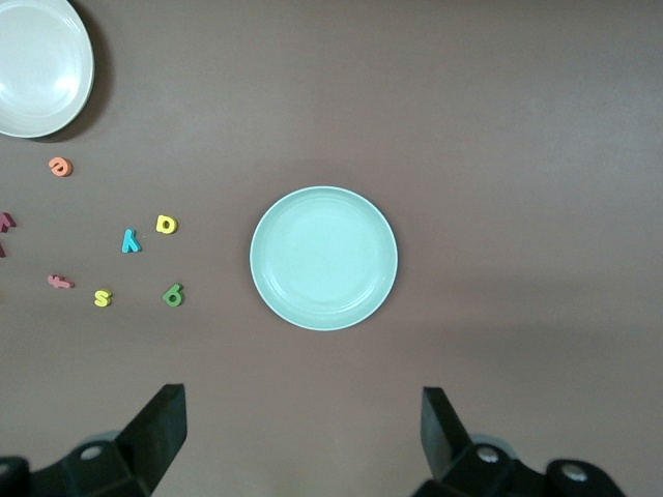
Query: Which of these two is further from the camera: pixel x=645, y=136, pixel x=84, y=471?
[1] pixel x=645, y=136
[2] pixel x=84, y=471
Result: [1] pixel x=645, y=136
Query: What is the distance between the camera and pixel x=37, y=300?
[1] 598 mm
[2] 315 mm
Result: [1] 598 mm
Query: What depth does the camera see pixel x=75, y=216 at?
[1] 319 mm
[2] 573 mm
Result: [2] 573 mm
